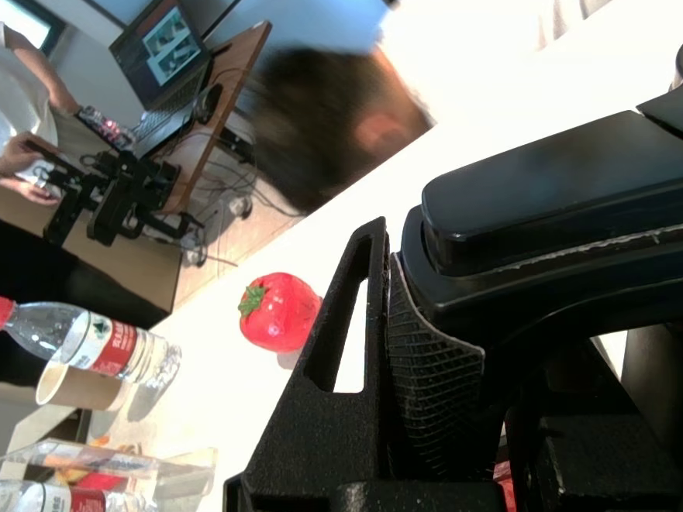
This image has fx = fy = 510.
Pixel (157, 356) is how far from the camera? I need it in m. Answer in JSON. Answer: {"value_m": 0.65}
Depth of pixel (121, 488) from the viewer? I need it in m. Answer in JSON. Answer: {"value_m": 0.57}
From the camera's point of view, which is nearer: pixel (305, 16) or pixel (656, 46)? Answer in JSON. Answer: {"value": "pixel (656, 46)"}
